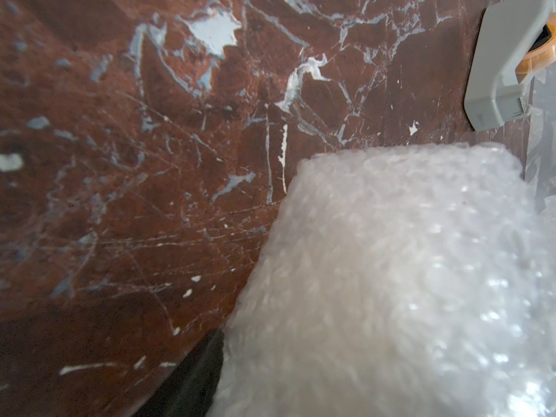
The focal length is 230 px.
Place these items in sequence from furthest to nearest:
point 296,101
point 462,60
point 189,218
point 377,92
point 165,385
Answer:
point 462,60 → point 377,92 → point 296,101 → point 189,218 → point 165,385

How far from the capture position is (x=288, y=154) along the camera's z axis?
0.389ft

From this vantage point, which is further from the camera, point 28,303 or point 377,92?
point 377,92

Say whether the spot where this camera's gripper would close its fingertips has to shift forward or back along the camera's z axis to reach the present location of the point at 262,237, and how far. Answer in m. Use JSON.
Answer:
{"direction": "forward", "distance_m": 0.019}

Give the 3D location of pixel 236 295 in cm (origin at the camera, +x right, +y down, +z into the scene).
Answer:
(-1.9, 3.8, 11.0)

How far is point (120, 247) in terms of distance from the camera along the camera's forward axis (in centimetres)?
8.5

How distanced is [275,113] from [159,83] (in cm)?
4.9

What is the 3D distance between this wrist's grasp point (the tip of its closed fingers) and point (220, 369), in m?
0.029

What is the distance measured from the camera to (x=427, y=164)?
73 mm

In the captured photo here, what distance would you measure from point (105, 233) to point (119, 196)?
0.012 metres

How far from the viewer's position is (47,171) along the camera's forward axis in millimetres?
74

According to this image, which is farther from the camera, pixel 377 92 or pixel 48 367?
pixel 377 92

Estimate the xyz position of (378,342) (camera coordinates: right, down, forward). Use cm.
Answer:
(2.1, 2.6, 4.8)

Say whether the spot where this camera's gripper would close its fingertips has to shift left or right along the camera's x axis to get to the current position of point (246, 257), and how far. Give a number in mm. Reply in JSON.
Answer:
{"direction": "left", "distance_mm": 21}

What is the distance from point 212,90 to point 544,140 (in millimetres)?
644

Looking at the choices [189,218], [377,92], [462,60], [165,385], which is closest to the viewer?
[165,385]

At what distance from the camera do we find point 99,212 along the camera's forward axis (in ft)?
0.267

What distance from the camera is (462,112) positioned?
0.226 meters

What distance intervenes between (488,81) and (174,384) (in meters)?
0.317

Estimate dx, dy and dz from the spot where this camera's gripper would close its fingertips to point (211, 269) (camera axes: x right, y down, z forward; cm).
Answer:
(-3.5, -2.6, 0.7)

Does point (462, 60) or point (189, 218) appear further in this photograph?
point (462, 60)

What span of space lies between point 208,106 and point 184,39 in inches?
0.89

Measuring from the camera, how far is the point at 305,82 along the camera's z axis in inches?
4.71

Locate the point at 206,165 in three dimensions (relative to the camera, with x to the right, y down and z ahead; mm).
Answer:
(-29, -16, 98)

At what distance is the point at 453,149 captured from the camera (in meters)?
0.075

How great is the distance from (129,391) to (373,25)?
21.4 centimetres

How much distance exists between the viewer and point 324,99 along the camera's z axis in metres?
0.127
